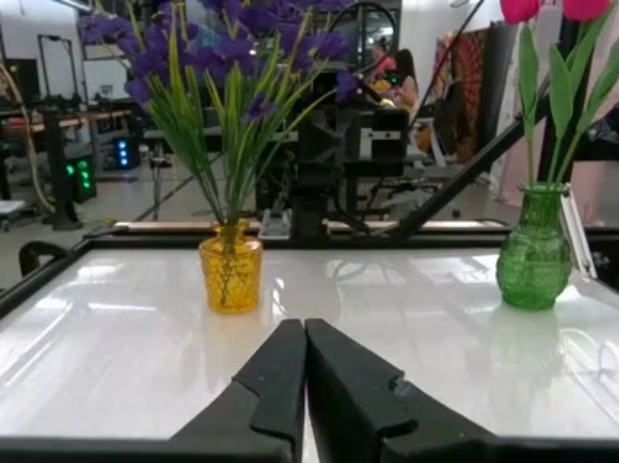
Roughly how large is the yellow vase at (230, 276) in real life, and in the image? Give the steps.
True size ≈ 9.9 cm
Edges: (230, 226), (230, 312)
Apparent size = 312 − 226 = 86 px
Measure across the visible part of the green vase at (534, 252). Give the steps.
True size ≈ 13.4 cm
Edges: (534, 187), (534, 309)
Apparent size = 309 − 187 = 122 px
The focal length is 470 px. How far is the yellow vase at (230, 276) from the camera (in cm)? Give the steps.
Distance = focal length × true size ÷ apparent size = 470 × 9.9 ÷ 86 = 54.1 cm
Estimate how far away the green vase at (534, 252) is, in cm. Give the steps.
Distance = focal length × true size ÷ apparent size = 470 × 13.4 ÷ 122 = 51.6 cm
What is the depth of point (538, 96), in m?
0.470
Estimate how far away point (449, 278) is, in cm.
62.8
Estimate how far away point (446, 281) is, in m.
0.617
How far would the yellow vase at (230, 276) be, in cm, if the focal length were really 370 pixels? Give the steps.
Distance = focal length × true size ÷ apparent size = 370 × 9.9 ÷ 86 = 42.6 cm
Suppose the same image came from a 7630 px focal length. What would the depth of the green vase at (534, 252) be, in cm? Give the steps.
Distance = focal length × true size ÷ apparent size = 7630 × 13.4 ÷ 122 = 838.0 cm
